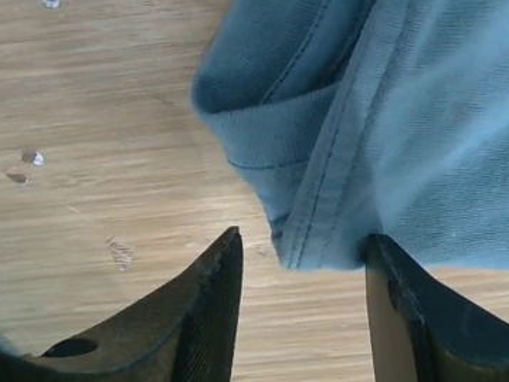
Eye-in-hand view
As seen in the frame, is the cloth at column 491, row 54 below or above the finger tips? Above
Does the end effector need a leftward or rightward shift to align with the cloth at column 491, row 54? Right
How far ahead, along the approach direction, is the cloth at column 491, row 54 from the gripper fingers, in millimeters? 5 mm
